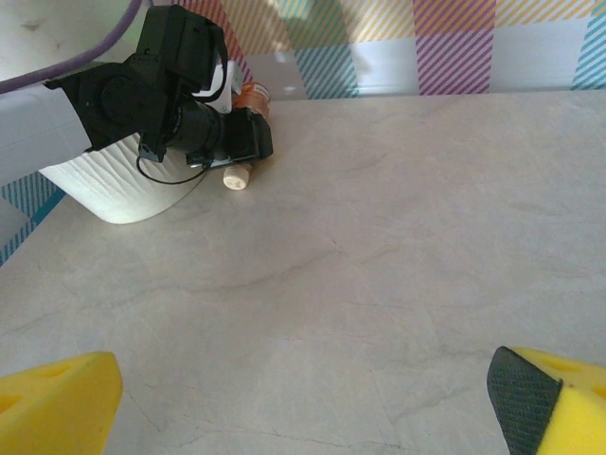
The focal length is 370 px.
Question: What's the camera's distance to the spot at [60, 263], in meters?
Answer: Roughly 0.530 m from the viewpoint.

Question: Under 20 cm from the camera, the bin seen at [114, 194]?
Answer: no

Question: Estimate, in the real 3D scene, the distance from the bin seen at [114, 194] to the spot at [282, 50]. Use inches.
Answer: 12.3 in or so.

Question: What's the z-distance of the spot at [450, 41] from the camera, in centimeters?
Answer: 44.8 cm from the camera.

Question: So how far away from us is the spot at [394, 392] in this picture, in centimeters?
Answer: Roughly 29.3 cm from the viewpoint.

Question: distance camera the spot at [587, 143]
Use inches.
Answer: 14.9 in from the camera.

